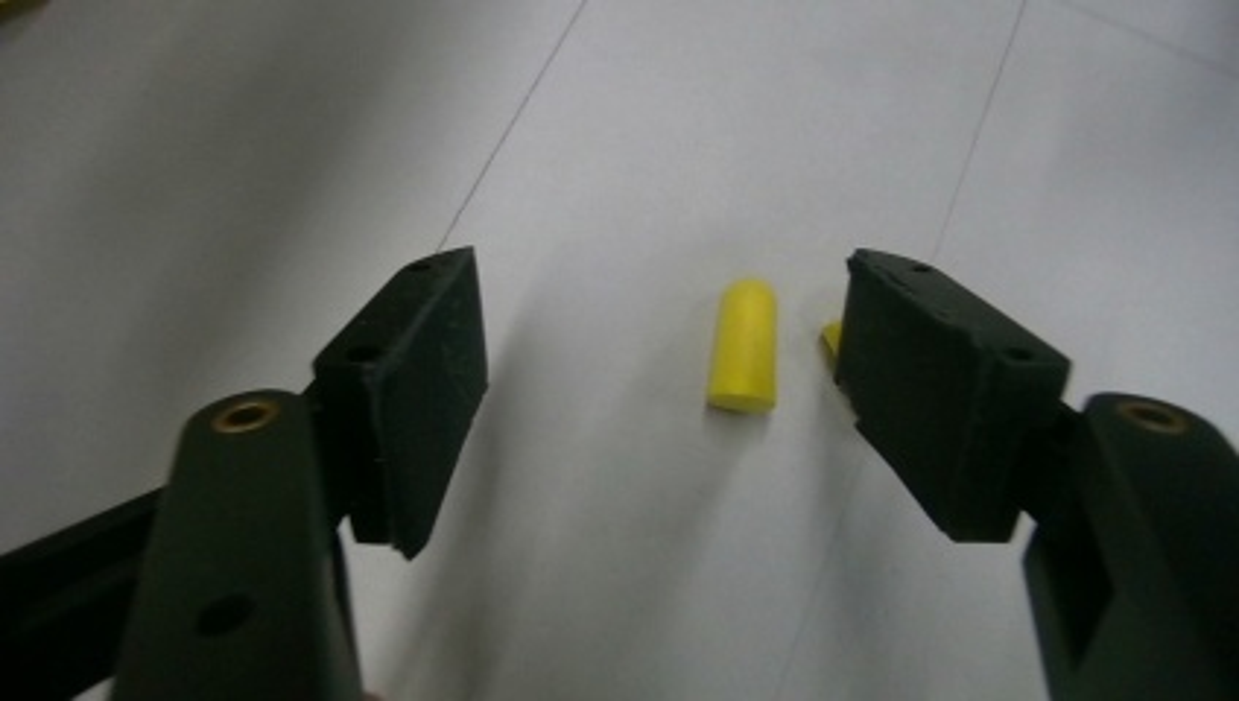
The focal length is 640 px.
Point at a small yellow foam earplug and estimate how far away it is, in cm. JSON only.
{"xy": [740, 389], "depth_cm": 11.0}
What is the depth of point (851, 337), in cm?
10.4
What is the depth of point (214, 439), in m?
0.068
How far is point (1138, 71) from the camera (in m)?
0.146
